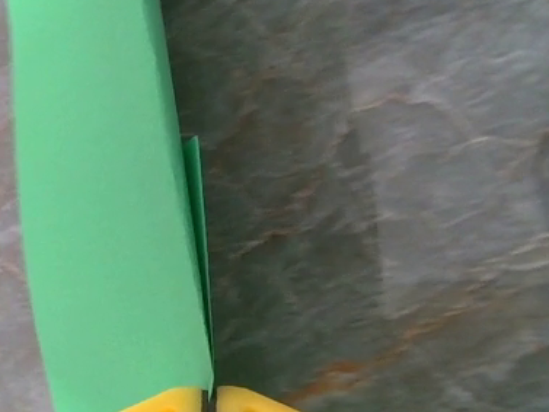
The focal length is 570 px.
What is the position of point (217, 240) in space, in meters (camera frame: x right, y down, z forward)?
(-0.013, 0.008, 0.129)

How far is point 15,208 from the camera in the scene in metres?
0.16

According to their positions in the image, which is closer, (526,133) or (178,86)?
(526,133)

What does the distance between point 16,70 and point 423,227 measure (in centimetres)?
12.2

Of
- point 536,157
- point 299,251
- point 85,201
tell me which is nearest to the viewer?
point 536,157

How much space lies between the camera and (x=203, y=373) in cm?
12.8

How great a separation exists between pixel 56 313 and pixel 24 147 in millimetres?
49

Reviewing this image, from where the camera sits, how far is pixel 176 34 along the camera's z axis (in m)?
0.13

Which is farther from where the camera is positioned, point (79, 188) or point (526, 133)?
point (79, 188)

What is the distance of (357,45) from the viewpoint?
112 millimetres

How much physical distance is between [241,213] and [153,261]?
0.03 metres

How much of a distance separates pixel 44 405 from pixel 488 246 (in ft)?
0.43

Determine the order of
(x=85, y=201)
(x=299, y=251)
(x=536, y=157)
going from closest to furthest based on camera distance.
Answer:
1. (x=536, y=157)
2. (x=299, y=251)
3. (x=85, y=201)

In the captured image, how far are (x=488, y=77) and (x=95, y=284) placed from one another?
10.3cm

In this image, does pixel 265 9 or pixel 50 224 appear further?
pixel 50 224

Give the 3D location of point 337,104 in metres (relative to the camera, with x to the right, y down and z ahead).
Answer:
(0.012, -0.020, 0.114)

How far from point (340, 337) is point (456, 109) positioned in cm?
4.8

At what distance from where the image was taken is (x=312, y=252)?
11.8 centimetres

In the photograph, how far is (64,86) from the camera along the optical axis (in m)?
0.15

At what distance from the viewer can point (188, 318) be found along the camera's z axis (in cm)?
13.0

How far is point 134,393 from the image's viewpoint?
141mm

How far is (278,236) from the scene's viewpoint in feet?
0.40

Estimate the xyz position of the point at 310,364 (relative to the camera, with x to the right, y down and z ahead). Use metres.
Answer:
(0.007, 0.033, 0.120)
